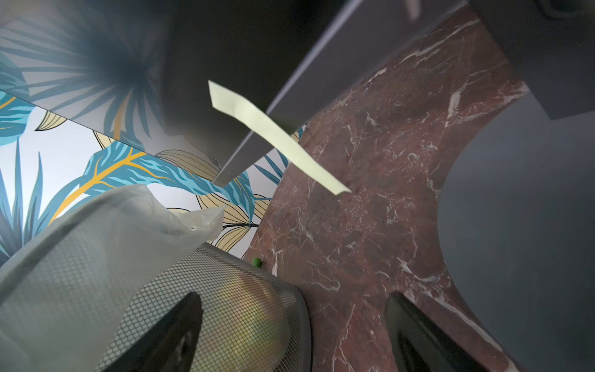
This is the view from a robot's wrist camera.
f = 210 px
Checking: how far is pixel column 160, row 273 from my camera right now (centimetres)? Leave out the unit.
18.3

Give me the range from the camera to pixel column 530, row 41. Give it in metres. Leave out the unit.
0.110

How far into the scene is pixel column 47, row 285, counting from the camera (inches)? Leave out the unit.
5.5

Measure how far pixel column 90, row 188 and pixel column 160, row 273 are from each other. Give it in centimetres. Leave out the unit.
53.0

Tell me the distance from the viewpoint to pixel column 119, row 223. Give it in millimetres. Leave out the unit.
195

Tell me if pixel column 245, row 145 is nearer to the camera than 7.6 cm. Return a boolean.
false

